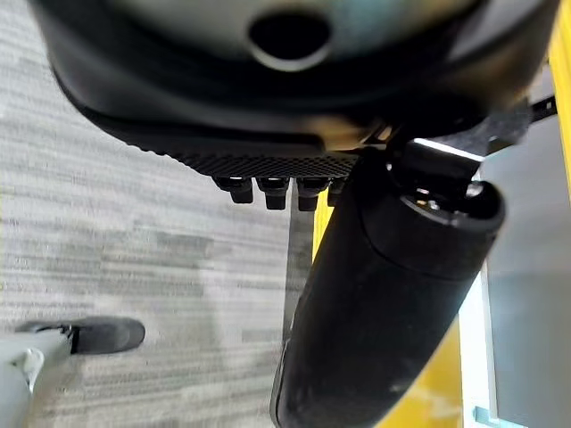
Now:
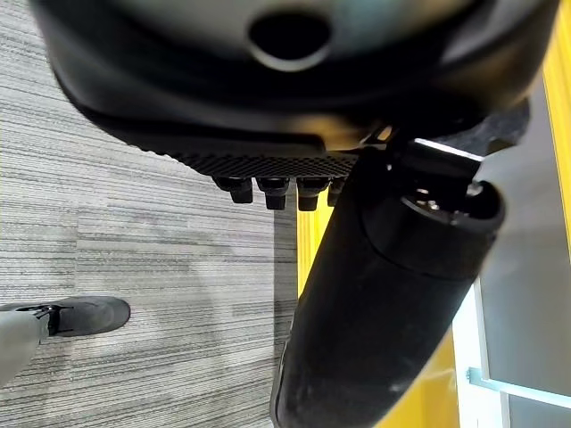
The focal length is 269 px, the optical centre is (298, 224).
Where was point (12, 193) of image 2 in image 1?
[46, 214]
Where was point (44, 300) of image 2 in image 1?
[64, 319]
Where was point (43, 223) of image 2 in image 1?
[71, 244]
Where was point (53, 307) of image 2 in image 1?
[73, 327]
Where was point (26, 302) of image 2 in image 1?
[47, 320]
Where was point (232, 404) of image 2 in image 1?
out of view
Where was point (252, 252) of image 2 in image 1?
[264, 278]
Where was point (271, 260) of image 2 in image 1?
[282, 287]
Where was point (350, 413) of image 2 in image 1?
on the gripper
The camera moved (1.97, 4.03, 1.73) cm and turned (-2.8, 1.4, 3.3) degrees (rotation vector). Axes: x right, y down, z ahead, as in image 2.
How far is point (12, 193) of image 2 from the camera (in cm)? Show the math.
In image 1: (46, 214)
Lens distortion: small
Without the rotation = (46, 214) rotated by (2.8, -1.4, -3.3) degrees = (32, 216)
Shift in y = 216 - 193 = 23 px
Pixels from centre = 216 - 224 = -8 px
Depth = (focal length * move down - pixels from centre * move ahead) / shift = (269 * 4.03 - (-8) * 1.73) / 23 = (1084.07 - (-13.84)) / 23 = 1097.91 / 23 = 47.7 cm
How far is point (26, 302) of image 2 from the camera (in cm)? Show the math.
In image 1: (47, 320)
Lens distortion: small
Without the rotation = (47, 320) rotated by (2.8, -1.4, -3.3) degrees = (45, 322)
Shift in y = 322 - 302 = 20 px
Pixels from centre = 322 - 224 = 98 px
Depth = (focal length * move down - pixels from centre * move ahead) / shift = (269 * 4.03 - 98 * 1.73) / 20 = (1084.07 - 169.54) / 20 = 914.53 / 20 = 45.7 cm
